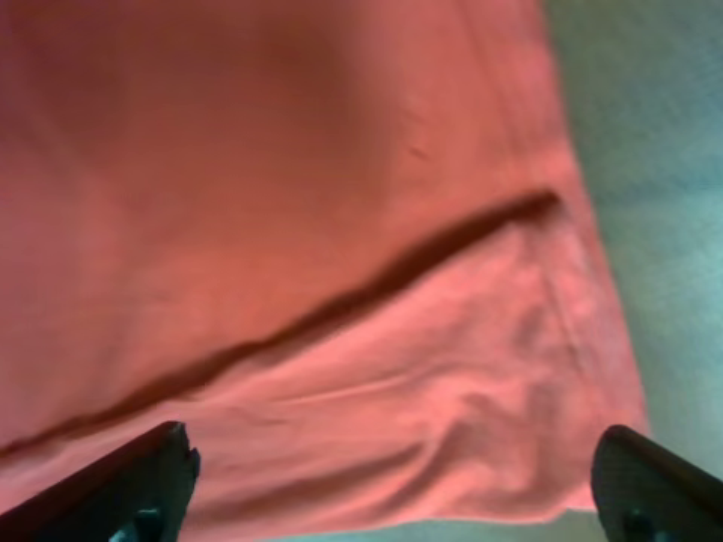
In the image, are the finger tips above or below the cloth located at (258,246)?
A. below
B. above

A

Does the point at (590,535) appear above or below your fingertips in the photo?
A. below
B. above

A

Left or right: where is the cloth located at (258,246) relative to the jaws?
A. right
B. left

B

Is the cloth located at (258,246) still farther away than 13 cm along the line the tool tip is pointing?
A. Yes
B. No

B

